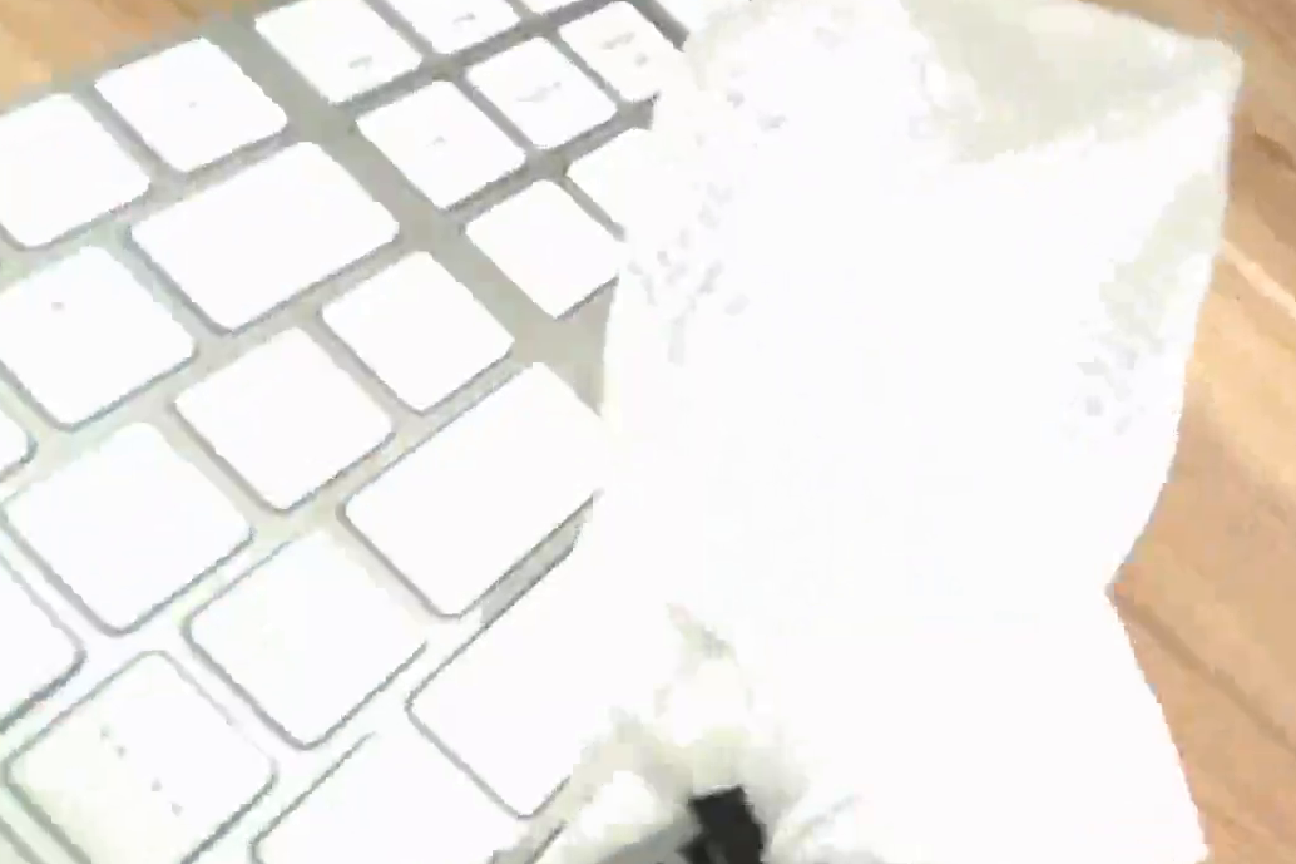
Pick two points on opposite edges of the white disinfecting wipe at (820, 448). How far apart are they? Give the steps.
Actual span ≈ 6.2 cm
Edges: (612, 438), (1170, 467)
Span in the image = sqrt((1170 - 612)^2 + (467 - 438)^2) = 559 px
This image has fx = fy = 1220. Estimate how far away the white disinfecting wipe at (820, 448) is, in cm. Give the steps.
Distance = focal length * actual span / span in the image = 1220 * 6.2 / 559 = 13.5 cm
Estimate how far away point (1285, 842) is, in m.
0.162
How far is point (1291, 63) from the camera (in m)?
0.314
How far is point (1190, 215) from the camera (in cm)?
13.3
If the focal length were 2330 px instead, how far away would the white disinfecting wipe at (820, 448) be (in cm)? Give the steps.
Distance = focal length * actual span / span in the image = 2330 * 6.2 / 559 = 25.8 cm
